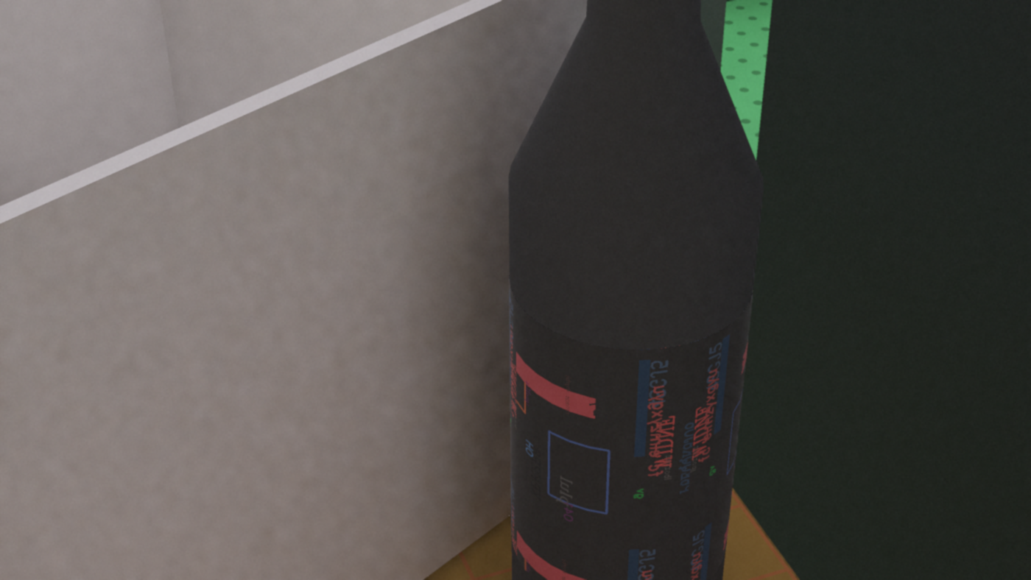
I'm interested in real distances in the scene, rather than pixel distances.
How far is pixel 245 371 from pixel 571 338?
98 millimetres

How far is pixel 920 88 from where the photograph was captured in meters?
0.912

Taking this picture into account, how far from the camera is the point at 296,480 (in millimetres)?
489

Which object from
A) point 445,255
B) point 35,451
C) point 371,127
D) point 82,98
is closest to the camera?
point 35,451

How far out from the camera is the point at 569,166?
1.389ft

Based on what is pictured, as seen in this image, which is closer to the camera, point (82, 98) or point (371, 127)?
point (371, 127)

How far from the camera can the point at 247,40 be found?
65.0cm

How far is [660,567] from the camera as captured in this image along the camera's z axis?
0.495 metres

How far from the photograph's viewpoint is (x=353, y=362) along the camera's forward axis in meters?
0.487

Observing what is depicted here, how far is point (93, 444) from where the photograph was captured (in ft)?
1.368

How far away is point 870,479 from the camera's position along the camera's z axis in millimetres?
1071

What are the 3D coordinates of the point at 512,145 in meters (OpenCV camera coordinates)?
(-0.001, -0.048, 0.503)

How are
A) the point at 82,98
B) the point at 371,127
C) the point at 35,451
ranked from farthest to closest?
the point at 82,98, the point at 371,127, the point at 35,451

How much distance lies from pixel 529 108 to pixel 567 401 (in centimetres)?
10.4

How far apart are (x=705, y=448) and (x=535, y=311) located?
72 millimetres

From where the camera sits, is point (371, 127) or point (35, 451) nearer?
point (35, 451)

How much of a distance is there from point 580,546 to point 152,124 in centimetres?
33.4

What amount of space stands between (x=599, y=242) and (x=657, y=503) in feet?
0.329

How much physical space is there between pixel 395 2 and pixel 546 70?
0.094m

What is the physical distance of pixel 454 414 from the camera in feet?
1.775

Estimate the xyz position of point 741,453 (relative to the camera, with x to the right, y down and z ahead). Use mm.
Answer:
(191, 138, 1272)

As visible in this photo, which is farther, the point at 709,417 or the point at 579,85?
the point at 709,417

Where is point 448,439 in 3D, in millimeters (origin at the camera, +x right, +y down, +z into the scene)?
(-24, 54, 544)
